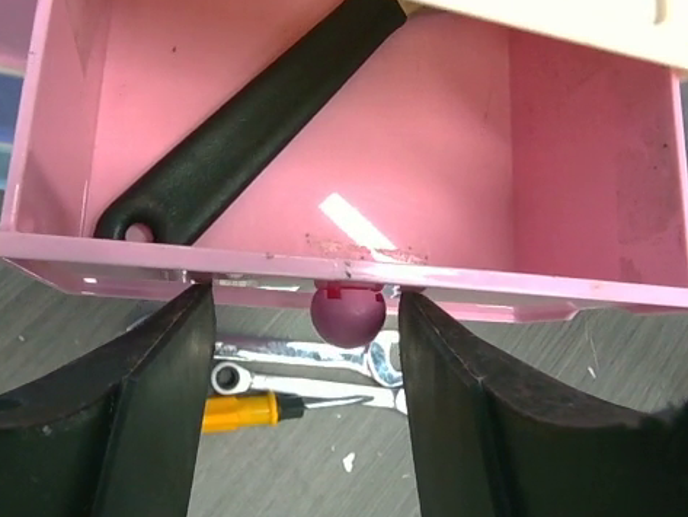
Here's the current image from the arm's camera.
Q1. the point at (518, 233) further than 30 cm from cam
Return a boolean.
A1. False

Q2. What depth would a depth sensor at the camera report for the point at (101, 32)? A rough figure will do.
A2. 15 cm.

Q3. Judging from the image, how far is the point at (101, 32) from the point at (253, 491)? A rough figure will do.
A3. 26 cm.

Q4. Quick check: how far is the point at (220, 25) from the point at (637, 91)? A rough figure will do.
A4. 12 cm.

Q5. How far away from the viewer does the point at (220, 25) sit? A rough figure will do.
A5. 17 cm.

